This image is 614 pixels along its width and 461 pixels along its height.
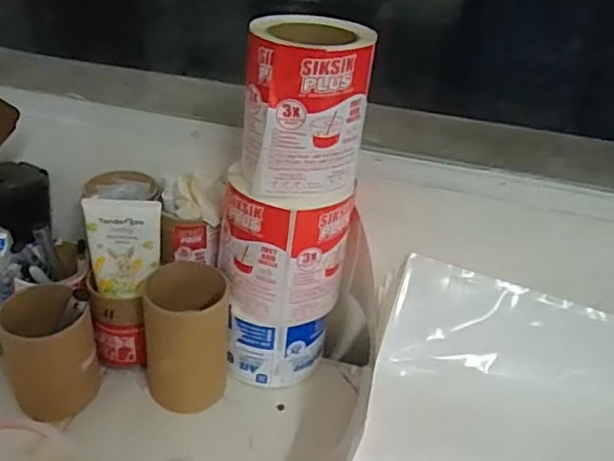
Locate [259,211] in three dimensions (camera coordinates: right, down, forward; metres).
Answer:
(-0.042, -0.016, 0.521)

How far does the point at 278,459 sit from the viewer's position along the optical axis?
55.4 centimetres

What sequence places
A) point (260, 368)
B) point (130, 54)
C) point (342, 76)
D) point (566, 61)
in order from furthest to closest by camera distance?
point (566, 61) > point (130, 54) > point (260, 368) > point (342, 76)

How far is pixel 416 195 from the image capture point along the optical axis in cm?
61.8

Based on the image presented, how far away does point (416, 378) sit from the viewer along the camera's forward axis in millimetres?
609

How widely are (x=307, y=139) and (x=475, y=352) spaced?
0.980ft

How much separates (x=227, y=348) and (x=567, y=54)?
8.241 ft

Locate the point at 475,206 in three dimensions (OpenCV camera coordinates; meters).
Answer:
(0.167, -0.023, 0.605)

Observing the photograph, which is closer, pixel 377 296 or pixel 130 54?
pixel 377 296

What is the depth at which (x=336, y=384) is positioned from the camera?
0.635m

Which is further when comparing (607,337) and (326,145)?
(607,337)

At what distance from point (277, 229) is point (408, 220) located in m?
0.171

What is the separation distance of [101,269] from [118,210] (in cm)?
6.8

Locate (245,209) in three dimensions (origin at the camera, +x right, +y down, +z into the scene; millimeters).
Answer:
(-55, -19, 528)

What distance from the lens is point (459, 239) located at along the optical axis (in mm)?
626

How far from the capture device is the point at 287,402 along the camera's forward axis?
24.21 inches

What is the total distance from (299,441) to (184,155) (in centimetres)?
32.2

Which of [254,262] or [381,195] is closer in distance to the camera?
[254,262]

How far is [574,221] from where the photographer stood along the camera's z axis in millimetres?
581

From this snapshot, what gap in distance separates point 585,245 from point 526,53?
2299 millimetres

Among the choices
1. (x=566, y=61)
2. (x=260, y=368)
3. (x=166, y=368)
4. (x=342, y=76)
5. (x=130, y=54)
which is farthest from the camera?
(x=566, y=61)

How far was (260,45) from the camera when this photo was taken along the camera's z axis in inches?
18.79

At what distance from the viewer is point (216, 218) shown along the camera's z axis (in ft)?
1.970
